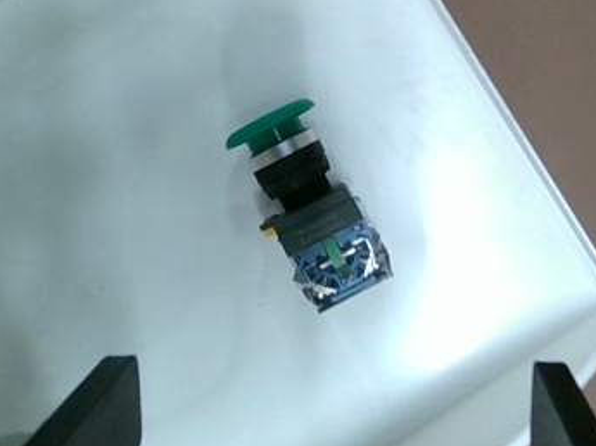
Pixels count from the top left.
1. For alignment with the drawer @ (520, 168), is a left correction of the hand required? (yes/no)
no
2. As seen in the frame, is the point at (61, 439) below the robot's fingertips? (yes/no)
yes
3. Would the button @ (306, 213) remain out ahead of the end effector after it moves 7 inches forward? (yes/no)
no
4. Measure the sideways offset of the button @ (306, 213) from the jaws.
0.8 inches left
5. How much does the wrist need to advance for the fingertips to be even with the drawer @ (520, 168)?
5.4 inches
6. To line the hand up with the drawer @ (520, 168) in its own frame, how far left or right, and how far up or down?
2.8 inches right; 1.1 inches up
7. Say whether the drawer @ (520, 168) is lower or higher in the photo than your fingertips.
higher
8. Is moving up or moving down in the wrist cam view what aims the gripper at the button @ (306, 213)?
up
